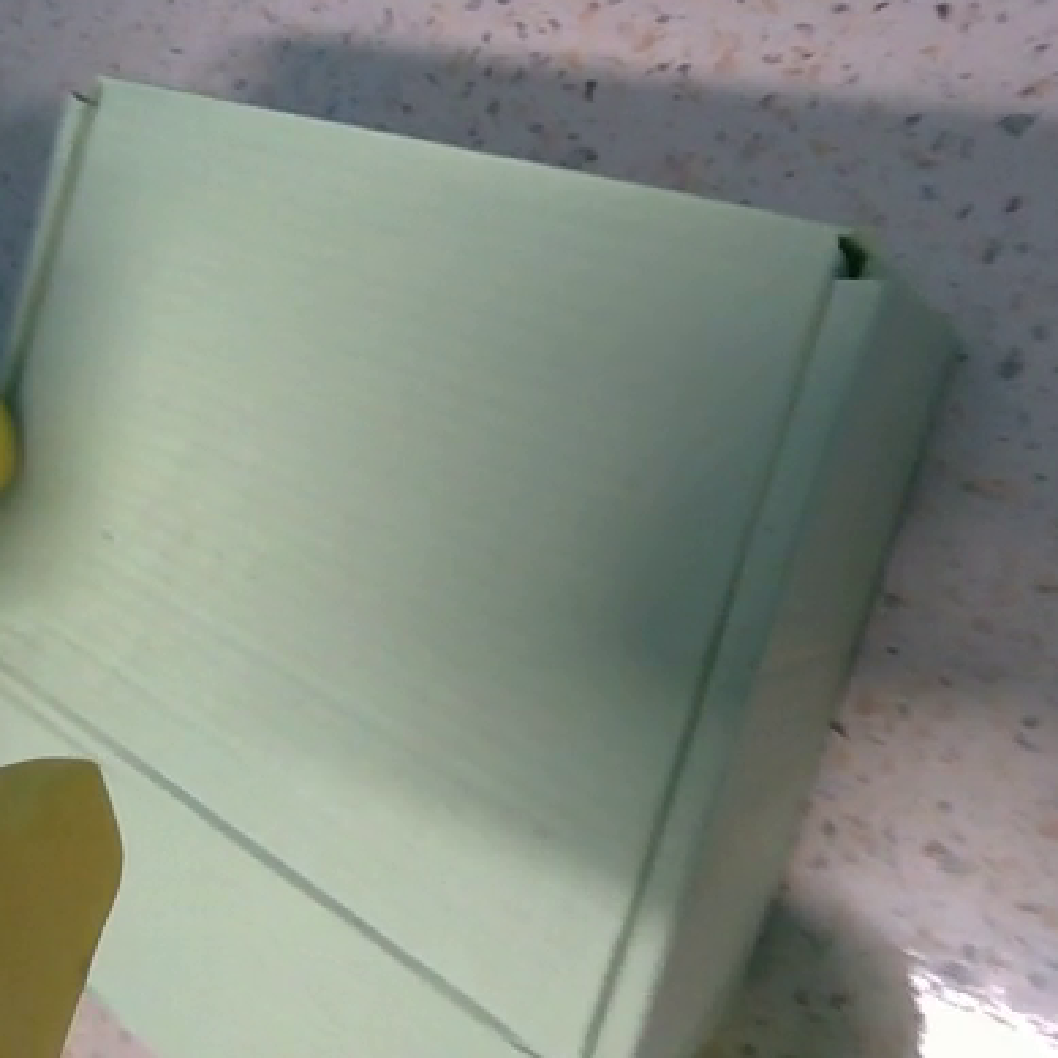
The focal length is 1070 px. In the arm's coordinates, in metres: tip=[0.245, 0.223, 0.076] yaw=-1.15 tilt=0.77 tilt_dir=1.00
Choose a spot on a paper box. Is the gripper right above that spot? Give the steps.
Paper box: at (436, 542)
Going straight down, the gripper lands at: (785, 752)
Gap right in the image ~ -0.043 m
Gap up in the image ~ 0.026 m
Image right, in the arm's axes = (cos(yaw), sin(yaw)) = (cos(-1.15), sin(-1.15)) = (0.408, -0.913)
Image up, in the arm's axes = (-sin(yaw), cos(yaw)) = (0.913, 0.408)
Move = gap right * image right + gap up * image up = -0.043 * (0.408, -0.913) + 0.026 * (0.913, 0.408) = (0.006, 0.050) m
New position = tip + move = (0.245, 0.223) + (0.006, 0.050) = (0.251, 0.273) m
Length of the move = sqrt(0.006**2 + 0.050**2) = 0.050 m
Lined up (within 0.02 m)? 0.050 >= 0.02, so no
